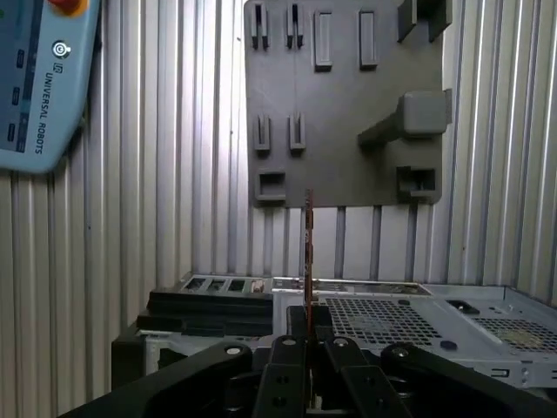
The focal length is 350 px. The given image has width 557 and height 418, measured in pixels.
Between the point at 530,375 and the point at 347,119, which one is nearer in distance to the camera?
the point at 530,375

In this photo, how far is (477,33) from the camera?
36.1 cm

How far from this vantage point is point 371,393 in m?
0.08

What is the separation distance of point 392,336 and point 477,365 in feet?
0.17

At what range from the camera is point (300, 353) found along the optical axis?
0.342ft

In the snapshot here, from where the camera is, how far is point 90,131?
36.5 cm

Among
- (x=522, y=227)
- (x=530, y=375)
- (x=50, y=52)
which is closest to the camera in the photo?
(x=530, y=375)

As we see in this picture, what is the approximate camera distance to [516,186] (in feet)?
1.22

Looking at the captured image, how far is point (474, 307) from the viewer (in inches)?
13.28

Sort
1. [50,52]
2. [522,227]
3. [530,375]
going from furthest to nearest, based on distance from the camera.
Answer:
[522,227] > [50,52] > [530,375]

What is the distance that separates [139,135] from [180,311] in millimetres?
216

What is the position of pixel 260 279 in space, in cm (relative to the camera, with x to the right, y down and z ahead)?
(-1.9, 7.1, 36.4)

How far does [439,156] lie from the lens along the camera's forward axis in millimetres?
364

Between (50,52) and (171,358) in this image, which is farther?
(50,52)

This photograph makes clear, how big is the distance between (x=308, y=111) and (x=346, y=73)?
0.06 m

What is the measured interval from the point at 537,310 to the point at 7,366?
22.22 inches

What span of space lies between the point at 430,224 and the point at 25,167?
0.42 meters

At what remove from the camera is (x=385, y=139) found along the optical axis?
11.53 inches

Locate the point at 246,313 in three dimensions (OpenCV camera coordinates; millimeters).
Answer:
(-22, 69, 237)

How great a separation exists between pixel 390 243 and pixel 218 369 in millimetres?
314

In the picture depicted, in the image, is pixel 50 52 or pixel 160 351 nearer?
pixel 160 351

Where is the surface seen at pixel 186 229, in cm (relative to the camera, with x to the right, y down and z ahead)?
(-10.0, 1.8, 37.3)

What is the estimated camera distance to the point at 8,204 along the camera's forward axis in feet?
1.22
